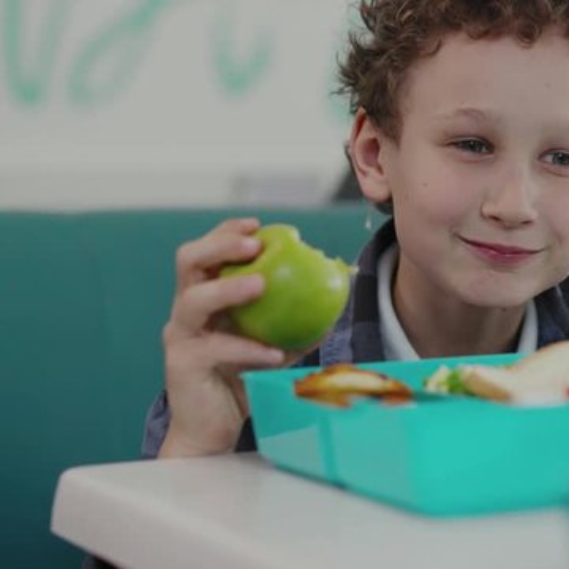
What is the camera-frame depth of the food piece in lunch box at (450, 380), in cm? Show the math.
Edges: (424, 388), (467, 389)
True span across the view: about 1.9 cm
Span in the image = sqrt((467 - 424)^2 + (389 - 388)^2) = 43 px
Focal length: about 2220 px
Depth = focal length * true span / span in the image = 2220 * 1.9 / 43 = 98.1 cm
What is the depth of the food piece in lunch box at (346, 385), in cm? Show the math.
Edges: (293, 389), (410, 389)
True span across the view: about 5.1 cm
Span in the image = 410 - 293 = 117 px
Depth = focal length * true span / span in the image = 2220 * 5.1 / 117 = 96.8 cm
